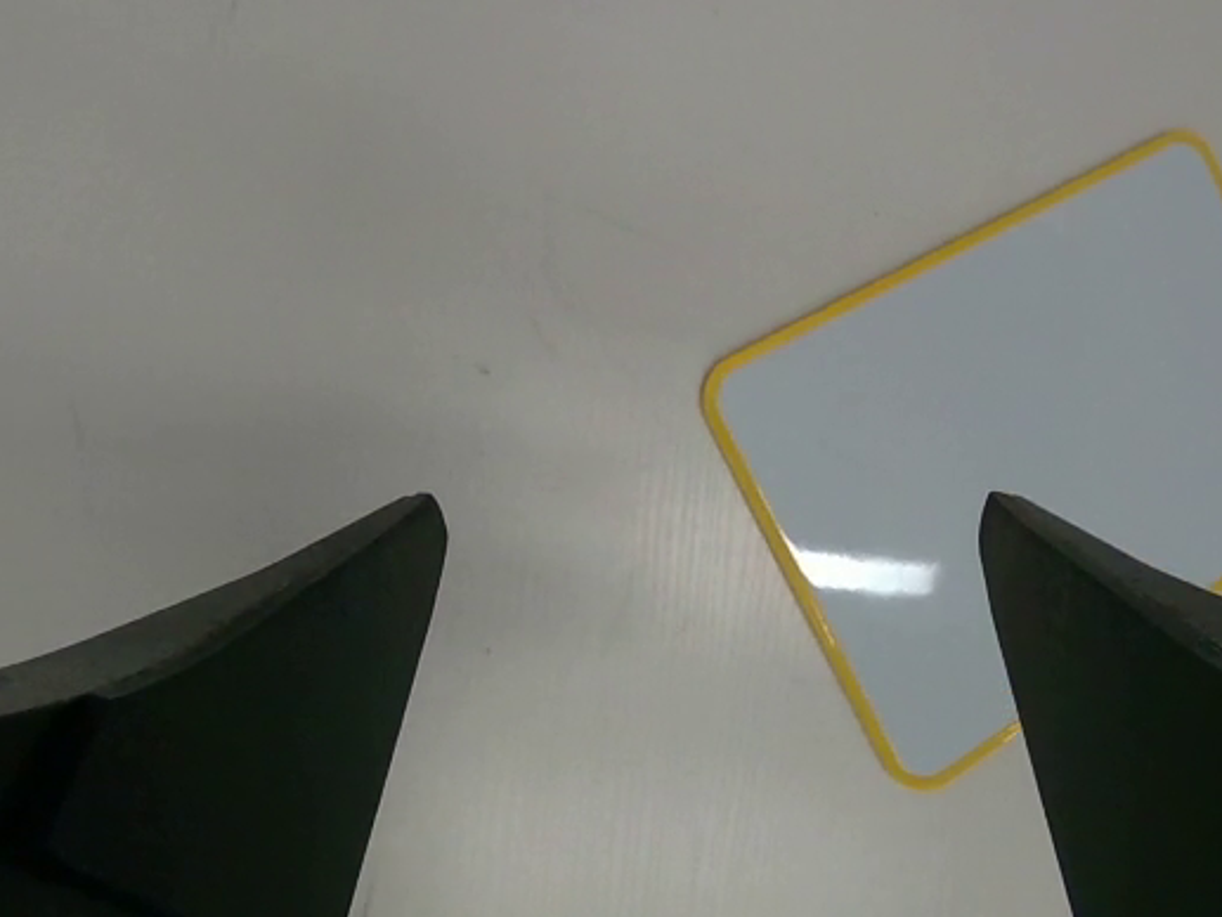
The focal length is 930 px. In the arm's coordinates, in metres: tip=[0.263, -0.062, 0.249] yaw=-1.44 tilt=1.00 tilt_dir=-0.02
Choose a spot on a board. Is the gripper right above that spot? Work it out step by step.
Board: pixel (1036, 440)
Spot straight below the gripper: (587, 505)
Gap right in the picture ≈ 0.210 m
Gap up in the picture ≈ 0.029 m
Picture right, in the arm's axes = (cos(yaw), sin(yaw)) = (cos(-1.44), sin(-1.44)) = (0.130, -0.991)
Picture up, in the arm's axes = (-sin(yaw), cos(yaw)) = (0.991, 0.130)
Move = gap right × picture right + gap up × picture up = 0.210 × (0.130, -0.991) + 0.029 × (0.991, 0.130) = (0.056, -0.204) m
Goal = tip + move = (0.263, -0.062) + (0.056, -0.204) = (0.319, -0.266) m
Length of the move = √(0.056² + (-0.204)²) = 0.212 m
Lined up (within 0.02 m)? 0.212 ≥ 0.02, so no
